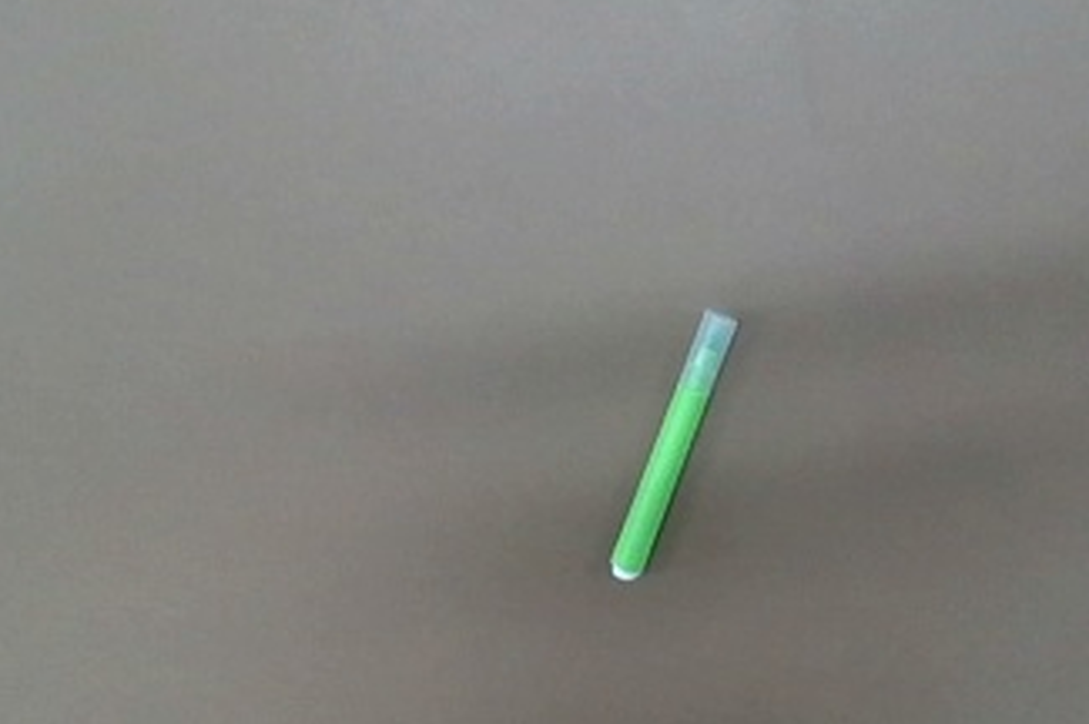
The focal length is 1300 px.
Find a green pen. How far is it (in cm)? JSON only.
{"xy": [668, 454], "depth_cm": 58.3}
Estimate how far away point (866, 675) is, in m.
0.61
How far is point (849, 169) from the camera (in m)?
0.56
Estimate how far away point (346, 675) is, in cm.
63.4
